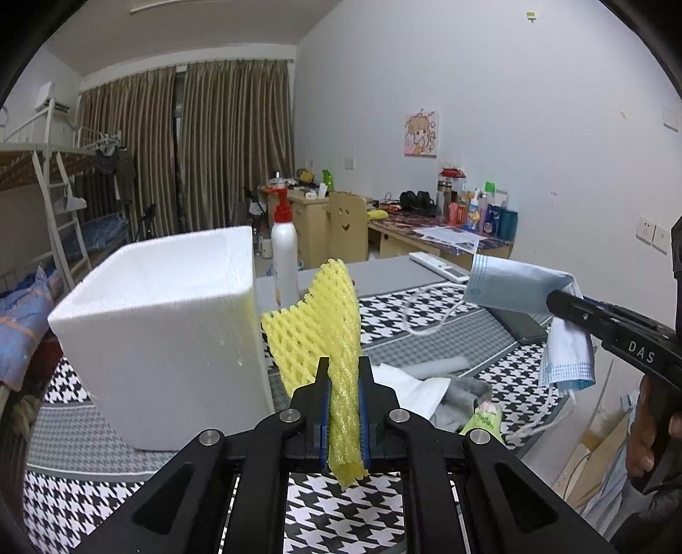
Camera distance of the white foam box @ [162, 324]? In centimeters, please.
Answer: 13.1 centimeters or so.
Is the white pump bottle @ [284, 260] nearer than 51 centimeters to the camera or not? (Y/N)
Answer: Y
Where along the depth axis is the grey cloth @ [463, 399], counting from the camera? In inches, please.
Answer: Roughly 8.8 inches from the viewpoint.
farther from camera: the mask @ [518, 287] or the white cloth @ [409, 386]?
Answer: Looks like the white cloth.
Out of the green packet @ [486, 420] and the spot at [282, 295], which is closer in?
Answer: Going with the green packet @ [486, 420].
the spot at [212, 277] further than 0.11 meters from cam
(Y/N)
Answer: Y
